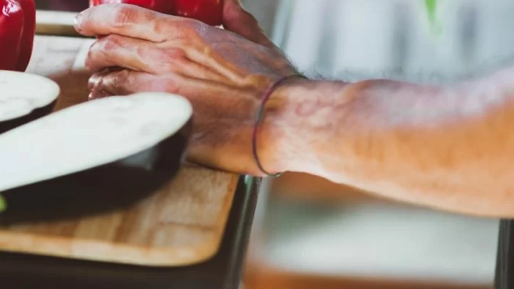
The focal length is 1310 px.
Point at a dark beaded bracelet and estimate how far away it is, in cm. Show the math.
Location: (260, 118)
Opposite edges: (257, 166), (278, 78)
Size in the image = √((278 − 257)² + (166 − 78)²) = 90 px
Physical size ≈ 5.7 cm
Distance from the camera = focal length × physical size / size in the image = 1310 × 5.7 / 90 = 83.0 cm
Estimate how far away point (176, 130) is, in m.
0.780
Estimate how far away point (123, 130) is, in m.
0.785
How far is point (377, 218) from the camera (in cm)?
135.2
